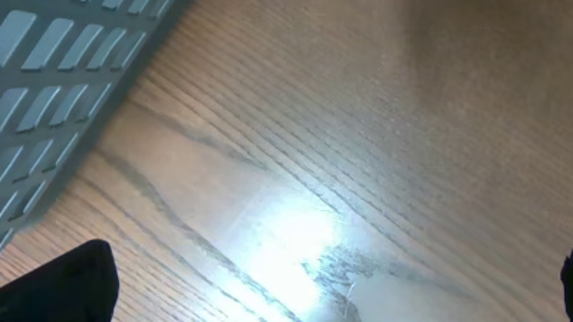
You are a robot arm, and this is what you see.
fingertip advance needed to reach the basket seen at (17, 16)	97 mm.
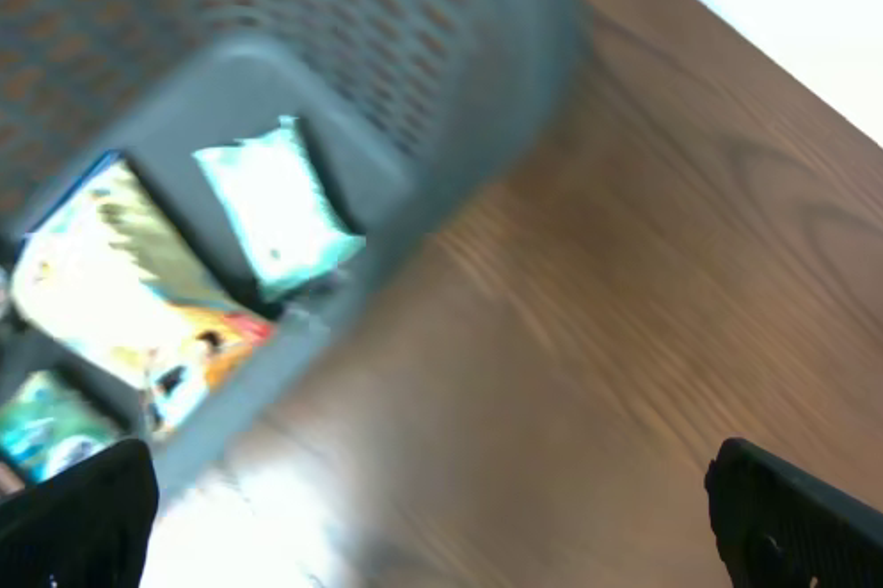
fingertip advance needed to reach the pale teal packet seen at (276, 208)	328 mm.
